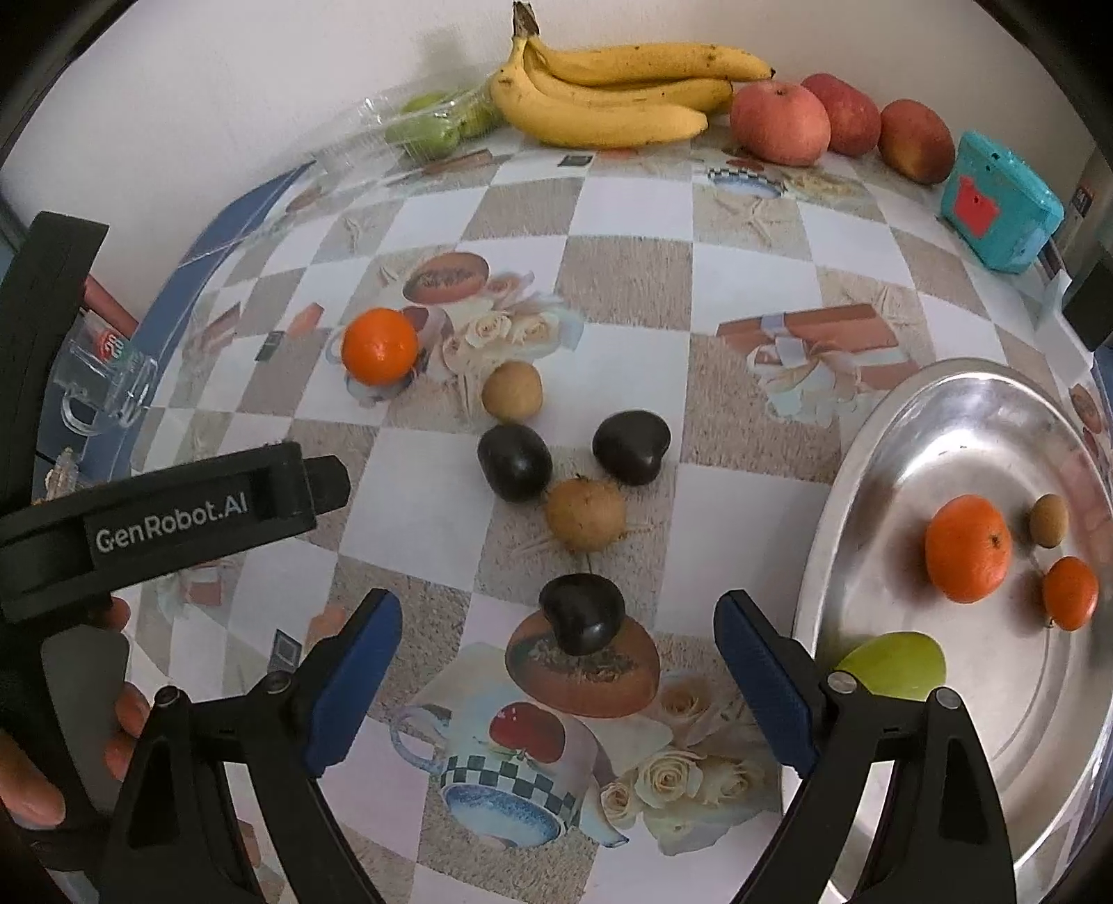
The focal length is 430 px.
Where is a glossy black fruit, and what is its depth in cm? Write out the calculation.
Location: (515, 459)
Edge pixels: (497, 424), (533, 497)
Apparent size = √((533 - 497)² + (497 - 424)²) = 81 px
Real size ≈ 2.8 cm
Depth = focal length · real size / apparent size = 430 · 2.8 / 81 = 14.9 cm
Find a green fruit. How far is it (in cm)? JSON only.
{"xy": [898, 673], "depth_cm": 8.4}
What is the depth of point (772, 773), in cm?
10.7
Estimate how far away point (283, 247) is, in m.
0.277
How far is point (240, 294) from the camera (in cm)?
27.0
